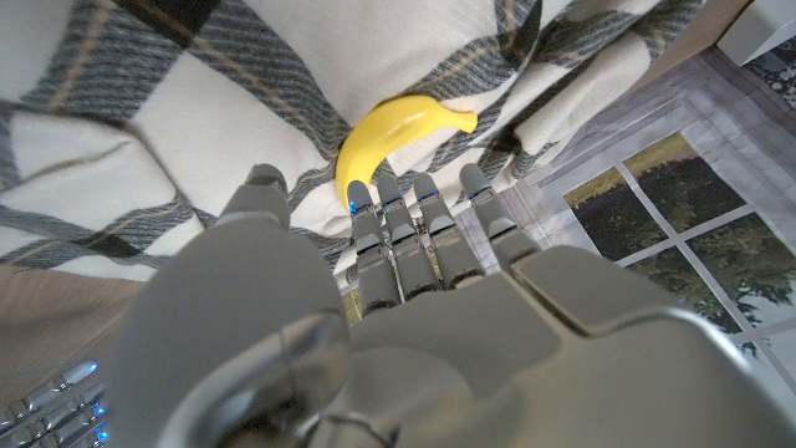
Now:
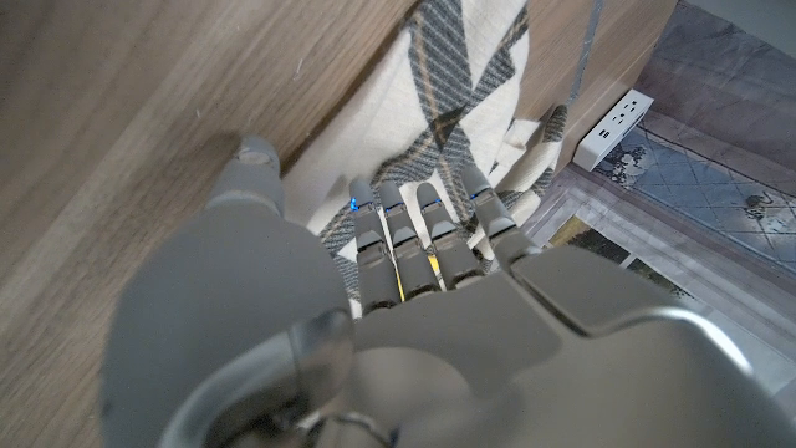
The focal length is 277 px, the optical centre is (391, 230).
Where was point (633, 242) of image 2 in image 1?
[761, 188]
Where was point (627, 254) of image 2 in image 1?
[740, 204]
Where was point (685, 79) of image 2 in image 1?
out of view
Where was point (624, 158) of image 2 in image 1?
out of view
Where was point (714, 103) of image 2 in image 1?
out of view
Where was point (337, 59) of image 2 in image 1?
out of view
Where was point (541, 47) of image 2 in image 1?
out of view
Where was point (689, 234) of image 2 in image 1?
out of view
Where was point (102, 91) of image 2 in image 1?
out of view
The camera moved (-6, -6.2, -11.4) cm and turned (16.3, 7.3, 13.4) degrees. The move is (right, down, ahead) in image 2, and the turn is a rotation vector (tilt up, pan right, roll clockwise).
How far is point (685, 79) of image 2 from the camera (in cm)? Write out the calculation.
Match in image 1: out of view, so can't triangulate
Depth ≈ 55.5 cm
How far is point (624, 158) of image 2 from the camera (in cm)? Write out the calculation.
Match in image 1: out of view, so can't triangulate
Depth ≈ 59.4 cm
